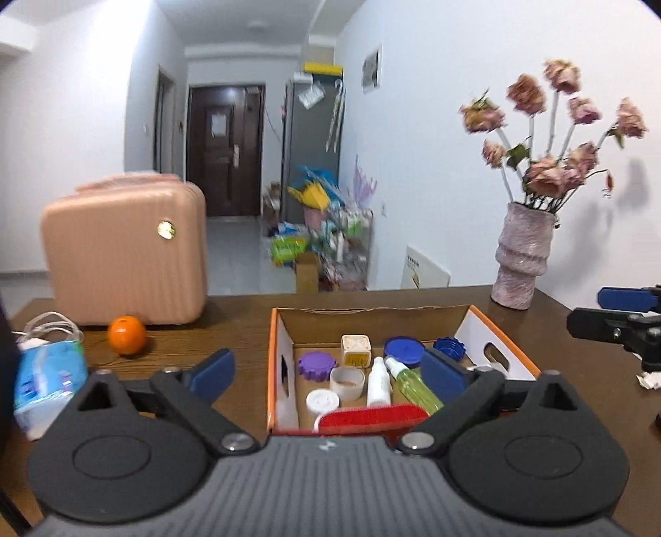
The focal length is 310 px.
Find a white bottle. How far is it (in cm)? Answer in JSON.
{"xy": [379, 382], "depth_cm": 36.6}
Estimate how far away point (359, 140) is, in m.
2.359
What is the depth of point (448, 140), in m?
1.211
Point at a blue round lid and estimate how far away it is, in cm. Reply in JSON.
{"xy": [404, 351], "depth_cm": 45.2}
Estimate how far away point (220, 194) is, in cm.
440.9
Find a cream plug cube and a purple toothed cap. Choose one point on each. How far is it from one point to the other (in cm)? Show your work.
Cream plug cube: pixel (355, 349), depth: about 42.0 cm
Purple toothed cap: pixel (317, 366), depth: about 40.4 cm
Offset in the image plane: about 5.6 cm
Depth offset = 42.0 - 40.4 = 1.6 cm
Distance = sqrt(offset in the image plane^2 + depth offset^2) = sqrt(5.6^2 + 1.6^2) = 5.8 cm
